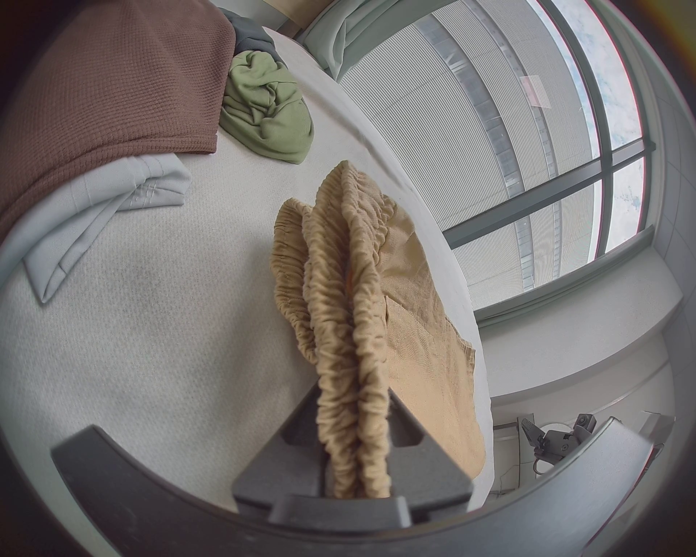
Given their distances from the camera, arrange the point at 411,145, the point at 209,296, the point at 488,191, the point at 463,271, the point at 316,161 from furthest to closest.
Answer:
the point at 463,271, the point at 488,191, the point at 411,145, the point at 316,161, the point at 209,296

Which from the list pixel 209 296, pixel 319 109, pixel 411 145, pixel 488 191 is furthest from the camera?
pixel 488 191

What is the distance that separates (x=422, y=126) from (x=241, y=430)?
1.270 m

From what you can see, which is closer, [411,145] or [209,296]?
[209,296]

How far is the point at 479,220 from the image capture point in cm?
116.7

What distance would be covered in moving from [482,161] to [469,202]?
29.7cm

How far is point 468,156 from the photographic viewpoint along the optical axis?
0.897m

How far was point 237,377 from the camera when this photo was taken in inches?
2.69

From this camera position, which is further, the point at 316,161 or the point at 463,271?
the point at 463,271

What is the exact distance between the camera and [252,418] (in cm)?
6.4

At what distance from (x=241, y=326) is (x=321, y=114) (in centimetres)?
34.7

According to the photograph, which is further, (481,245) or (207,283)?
(481,245)

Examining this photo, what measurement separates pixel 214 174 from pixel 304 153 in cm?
9.4

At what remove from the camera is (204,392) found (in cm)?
5.6

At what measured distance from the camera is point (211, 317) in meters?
0.069

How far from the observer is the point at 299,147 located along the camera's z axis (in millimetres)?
141

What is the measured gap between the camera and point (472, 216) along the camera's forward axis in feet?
3.949

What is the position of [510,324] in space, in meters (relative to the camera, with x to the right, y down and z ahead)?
(1.618, 0.454, 1.481)

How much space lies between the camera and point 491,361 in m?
1.443

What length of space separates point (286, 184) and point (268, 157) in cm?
2.9

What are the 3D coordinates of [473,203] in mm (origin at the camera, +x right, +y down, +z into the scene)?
(889, -533, 1124)

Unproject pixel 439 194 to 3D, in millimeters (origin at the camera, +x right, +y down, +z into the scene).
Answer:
(614, -566, 1115)

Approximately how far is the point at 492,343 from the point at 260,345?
2.147 meters
